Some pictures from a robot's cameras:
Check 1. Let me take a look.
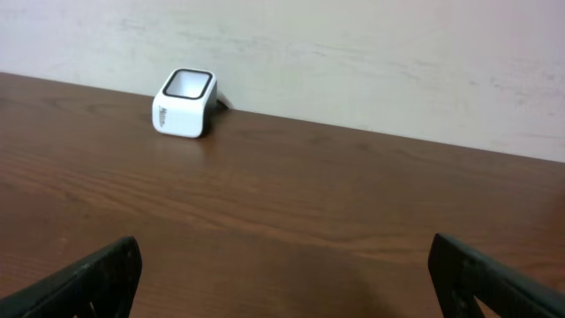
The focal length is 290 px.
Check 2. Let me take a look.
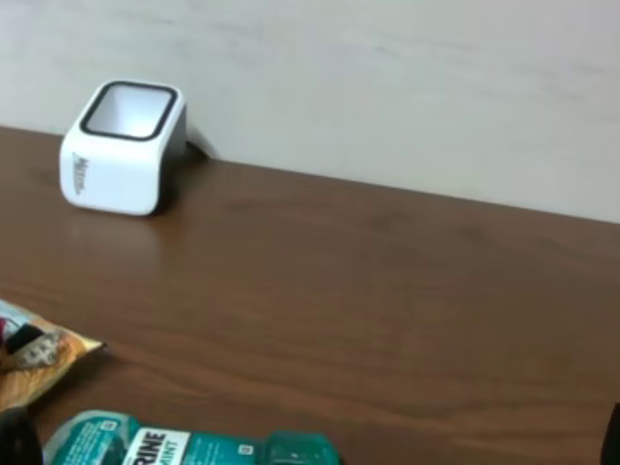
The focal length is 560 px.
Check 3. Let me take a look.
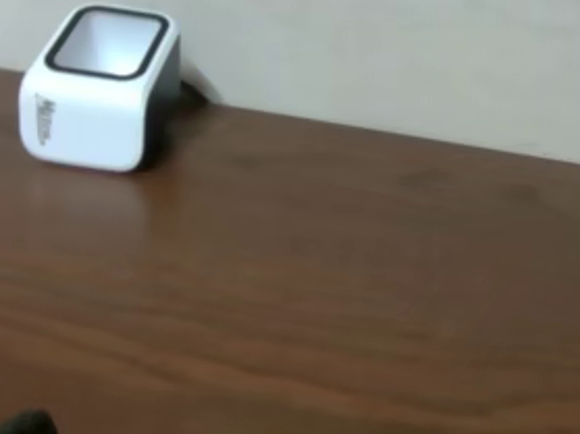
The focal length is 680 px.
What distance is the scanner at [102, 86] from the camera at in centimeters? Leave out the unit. 49.3
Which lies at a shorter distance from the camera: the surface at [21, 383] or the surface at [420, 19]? surface at [21, 383]
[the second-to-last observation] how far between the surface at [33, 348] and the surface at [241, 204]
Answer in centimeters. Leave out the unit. 26.8
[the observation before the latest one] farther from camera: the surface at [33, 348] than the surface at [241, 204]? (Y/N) N
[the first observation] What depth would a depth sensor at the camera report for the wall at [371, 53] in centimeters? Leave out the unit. 51.6
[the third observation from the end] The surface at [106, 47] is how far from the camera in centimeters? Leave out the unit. 58.9
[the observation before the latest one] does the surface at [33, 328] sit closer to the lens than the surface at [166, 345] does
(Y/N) Y
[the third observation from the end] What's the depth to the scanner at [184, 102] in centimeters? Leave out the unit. 46.1
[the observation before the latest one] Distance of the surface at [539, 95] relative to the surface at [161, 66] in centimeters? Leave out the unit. 37.5
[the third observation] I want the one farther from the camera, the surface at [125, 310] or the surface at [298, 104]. surface at [298, 104]
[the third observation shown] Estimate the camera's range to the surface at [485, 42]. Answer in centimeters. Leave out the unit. 56.4
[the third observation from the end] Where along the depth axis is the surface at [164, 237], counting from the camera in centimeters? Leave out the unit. 30.2
